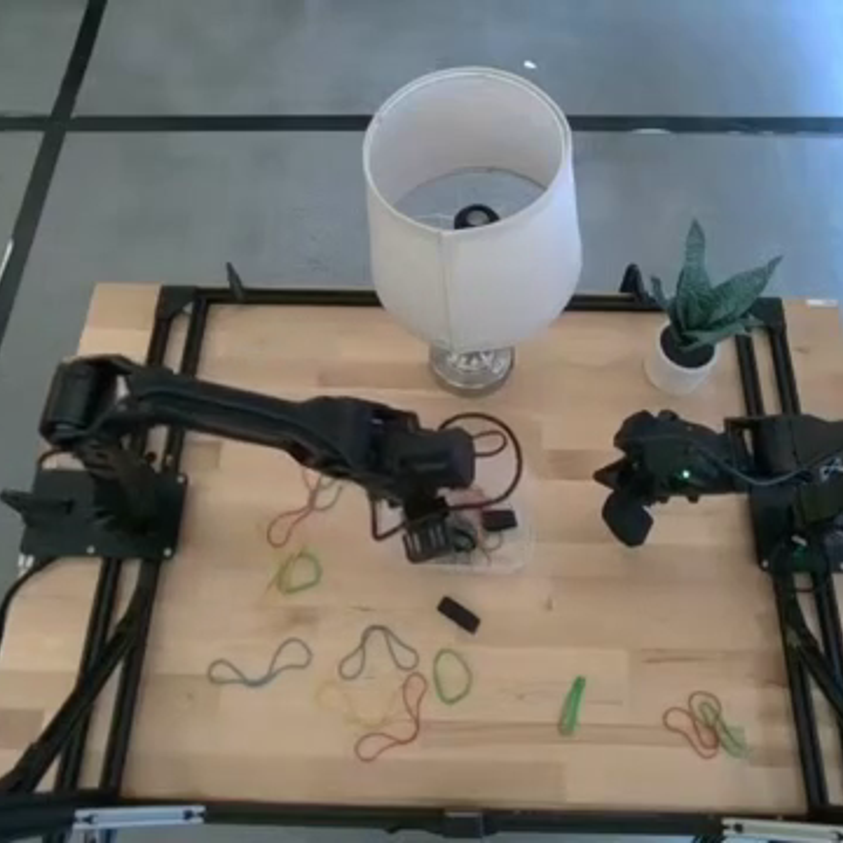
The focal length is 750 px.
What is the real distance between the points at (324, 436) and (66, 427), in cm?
23.1
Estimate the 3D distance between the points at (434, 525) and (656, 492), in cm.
26.8
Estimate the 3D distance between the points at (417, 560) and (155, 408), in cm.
33.6
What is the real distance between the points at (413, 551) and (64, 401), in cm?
38.8
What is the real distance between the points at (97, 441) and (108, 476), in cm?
17.4
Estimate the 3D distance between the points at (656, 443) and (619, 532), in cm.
13.1
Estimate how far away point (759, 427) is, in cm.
78.9
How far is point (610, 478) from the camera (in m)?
0.934
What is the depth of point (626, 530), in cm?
85.6
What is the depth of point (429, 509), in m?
0.869
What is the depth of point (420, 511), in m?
0.864
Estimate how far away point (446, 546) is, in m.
0.837
